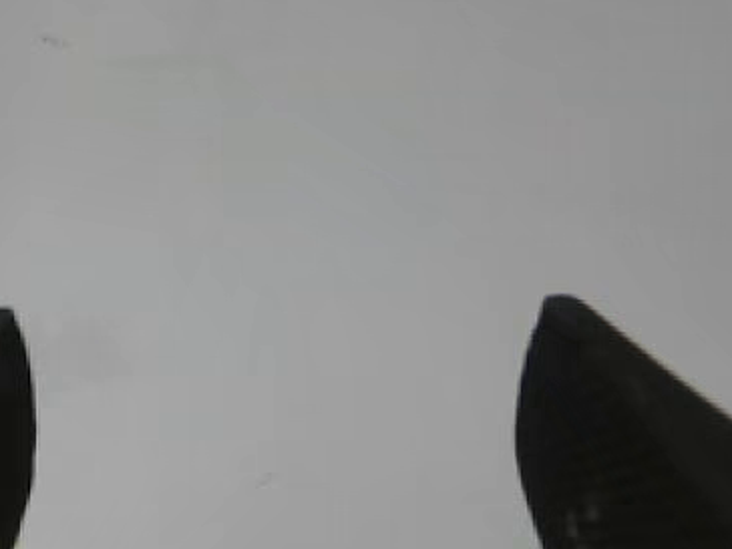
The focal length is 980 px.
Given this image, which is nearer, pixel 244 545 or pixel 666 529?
pixel 666 529

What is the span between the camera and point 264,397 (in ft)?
1.133

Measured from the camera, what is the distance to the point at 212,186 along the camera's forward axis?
1.283 feet

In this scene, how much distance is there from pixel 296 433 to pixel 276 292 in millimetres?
55

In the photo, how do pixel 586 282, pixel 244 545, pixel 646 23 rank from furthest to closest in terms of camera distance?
pixel 646 23, pixel 586 282, pixel 244 545

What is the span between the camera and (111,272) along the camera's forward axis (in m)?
0.369

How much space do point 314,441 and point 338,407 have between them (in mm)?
15

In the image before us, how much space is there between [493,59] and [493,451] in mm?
180

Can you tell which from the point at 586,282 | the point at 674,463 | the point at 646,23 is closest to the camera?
the point at 674,463

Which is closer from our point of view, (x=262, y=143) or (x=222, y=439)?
(x=222, y=439)

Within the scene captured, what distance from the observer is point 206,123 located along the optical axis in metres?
0.408

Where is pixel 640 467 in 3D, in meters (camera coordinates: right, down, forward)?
(0.025, 0.017, 0.095)

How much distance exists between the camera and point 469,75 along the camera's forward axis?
0.428 metres

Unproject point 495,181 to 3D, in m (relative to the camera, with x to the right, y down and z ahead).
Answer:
(0.052, -0.037, 0.398)

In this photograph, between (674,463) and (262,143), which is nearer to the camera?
(674,463)

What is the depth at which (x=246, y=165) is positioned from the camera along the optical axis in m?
0.397

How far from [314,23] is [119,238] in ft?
0.460

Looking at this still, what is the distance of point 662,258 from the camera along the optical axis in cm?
38.2

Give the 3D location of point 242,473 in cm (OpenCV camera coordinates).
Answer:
(-4.1, 6.5, 33.1)

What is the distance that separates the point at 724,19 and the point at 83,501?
0.339m

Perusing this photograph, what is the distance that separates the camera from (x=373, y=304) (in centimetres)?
36.6

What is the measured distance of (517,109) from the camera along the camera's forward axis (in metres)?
0.418

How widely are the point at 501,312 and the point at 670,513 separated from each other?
278 mm
